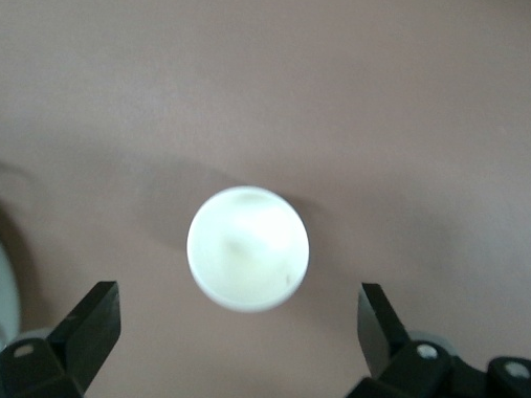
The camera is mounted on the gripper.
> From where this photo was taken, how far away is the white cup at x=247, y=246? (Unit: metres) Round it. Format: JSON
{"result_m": 0.28}
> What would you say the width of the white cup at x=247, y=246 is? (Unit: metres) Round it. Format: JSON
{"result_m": 0.08}
